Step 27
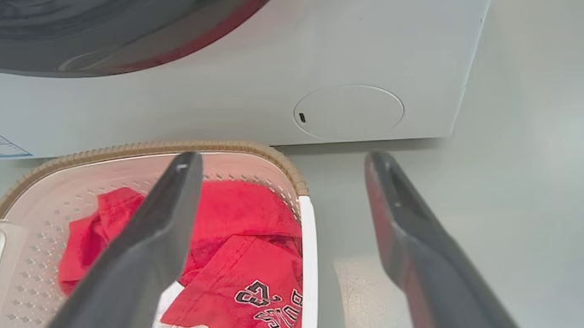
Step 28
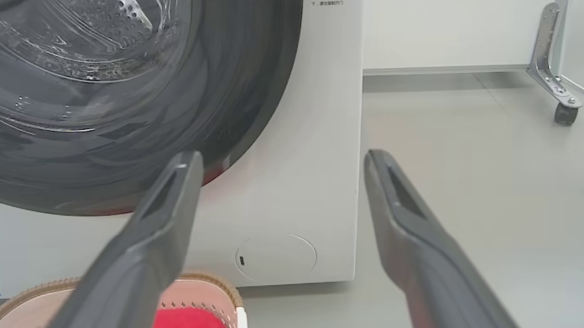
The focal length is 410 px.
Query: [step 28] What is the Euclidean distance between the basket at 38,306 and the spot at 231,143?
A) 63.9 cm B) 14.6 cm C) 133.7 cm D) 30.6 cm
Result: D) 30.6 cm
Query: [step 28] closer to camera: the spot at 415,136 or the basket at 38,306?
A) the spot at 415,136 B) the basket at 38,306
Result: B) the basket at 38,306
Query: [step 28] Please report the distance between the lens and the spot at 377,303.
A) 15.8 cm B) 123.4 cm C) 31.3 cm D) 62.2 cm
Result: D) 62.2 cm
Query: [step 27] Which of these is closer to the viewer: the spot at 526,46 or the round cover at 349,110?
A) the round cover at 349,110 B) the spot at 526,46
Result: A) the round cover at 349,110
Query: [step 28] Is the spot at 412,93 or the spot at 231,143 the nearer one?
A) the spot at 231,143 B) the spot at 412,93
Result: A) the spot at 231,143
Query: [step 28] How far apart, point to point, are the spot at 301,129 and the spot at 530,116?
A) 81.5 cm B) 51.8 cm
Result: A) 81.5 cm
